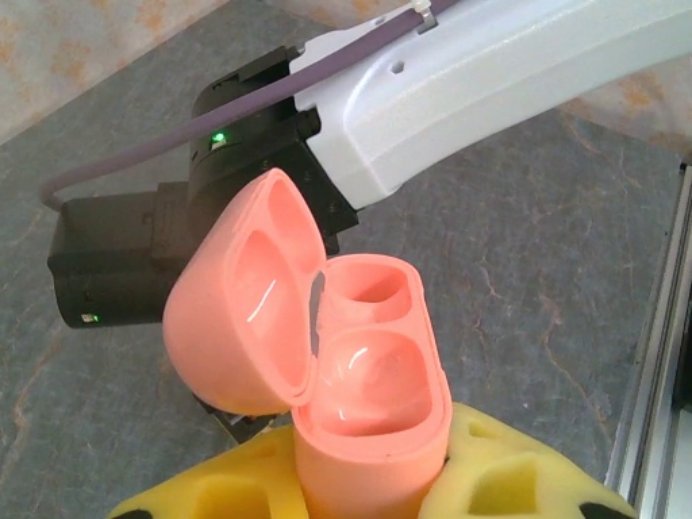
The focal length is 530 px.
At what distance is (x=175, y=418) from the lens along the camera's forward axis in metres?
0.429

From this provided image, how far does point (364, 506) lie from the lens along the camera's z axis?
6.5 cm

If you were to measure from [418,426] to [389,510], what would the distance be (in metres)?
0.011

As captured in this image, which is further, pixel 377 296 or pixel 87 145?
pixel 87 145

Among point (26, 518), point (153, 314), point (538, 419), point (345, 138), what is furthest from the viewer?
point (538, 419)

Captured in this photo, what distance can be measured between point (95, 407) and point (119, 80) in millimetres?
453

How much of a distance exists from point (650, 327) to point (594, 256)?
3.61 inches

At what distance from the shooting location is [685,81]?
0.656 metres

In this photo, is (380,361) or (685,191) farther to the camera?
(685,191)

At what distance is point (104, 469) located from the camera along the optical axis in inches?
15.87

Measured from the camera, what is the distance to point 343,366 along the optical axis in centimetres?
7.9

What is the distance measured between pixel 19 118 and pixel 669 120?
828mm

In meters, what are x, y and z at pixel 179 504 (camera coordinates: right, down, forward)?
(-0.020, 0.029, 0.064)

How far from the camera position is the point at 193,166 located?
22.5 centimetres

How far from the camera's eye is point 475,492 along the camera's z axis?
0.215 ft

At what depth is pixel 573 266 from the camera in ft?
1.790

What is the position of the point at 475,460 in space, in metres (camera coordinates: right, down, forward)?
(0.017, 0.026, 0.069)

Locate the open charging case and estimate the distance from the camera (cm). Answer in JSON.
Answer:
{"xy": [372, 388], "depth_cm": 7.7}
